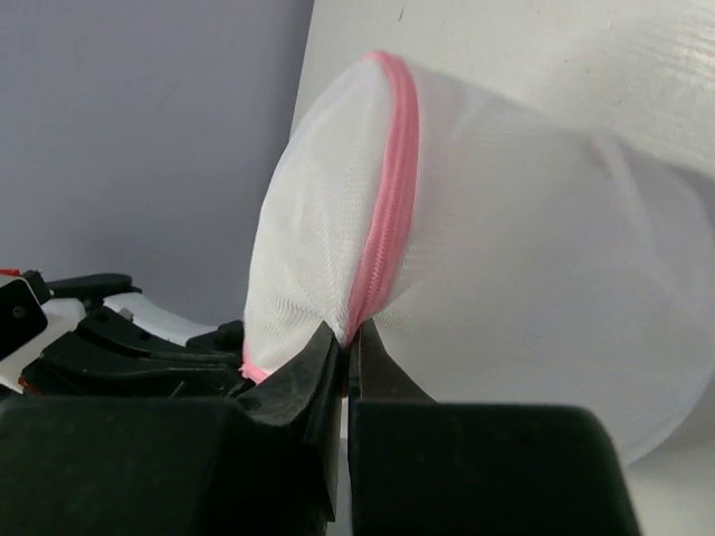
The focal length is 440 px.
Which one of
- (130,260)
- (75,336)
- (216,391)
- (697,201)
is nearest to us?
(697,201)

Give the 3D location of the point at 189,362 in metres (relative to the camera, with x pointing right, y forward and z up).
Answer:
(-0.103, 0.255, -0.056)

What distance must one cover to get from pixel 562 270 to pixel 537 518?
0.630ft

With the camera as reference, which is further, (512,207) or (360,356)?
(512,207)

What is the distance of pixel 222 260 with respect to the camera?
2.488 ft

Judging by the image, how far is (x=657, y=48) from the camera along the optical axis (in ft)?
0.642

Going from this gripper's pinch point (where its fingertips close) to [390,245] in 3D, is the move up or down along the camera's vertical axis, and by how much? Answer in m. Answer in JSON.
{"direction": "up", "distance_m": 0.025}

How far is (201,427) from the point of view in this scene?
33mm

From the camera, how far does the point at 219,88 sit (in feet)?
1.953

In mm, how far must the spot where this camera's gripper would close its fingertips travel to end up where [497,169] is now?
100

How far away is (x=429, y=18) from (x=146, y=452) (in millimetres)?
376

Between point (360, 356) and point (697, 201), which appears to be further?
point (697, 201)

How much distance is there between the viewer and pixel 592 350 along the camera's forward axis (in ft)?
0.658

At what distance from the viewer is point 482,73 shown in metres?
0.292

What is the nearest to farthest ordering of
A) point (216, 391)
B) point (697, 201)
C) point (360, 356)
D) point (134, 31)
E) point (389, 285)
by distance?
1. point (360, 356)
2. point (389, 285)
3. point (697, 201)
4. point (216, 391)
5. point (134, 31)

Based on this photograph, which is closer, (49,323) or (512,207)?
(512,207)

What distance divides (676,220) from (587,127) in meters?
0.067

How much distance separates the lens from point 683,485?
7.56 inches

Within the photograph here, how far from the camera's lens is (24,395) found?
0.844 ft

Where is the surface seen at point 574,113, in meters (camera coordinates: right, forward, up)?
(0.111, 0.233, 0.082)

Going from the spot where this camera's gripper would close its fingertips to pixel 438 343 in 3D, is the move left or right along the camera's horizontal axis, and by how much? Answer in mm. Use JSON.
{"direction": "right", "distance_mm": 37}

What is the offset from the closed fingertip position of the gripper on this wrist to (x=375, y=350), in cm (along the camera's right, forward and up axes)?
(0.8, -4.3, -0.2)

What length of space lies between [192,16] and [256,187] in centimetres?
25.0

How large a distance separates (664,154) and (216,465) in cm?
22.7

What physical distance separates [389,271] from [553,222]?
0.347 feet

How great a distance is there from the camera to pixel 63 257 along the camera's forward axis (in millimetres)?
635

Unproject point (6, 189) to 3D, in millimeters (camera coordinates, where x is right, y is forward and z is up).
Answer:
(-458, 552, 97)
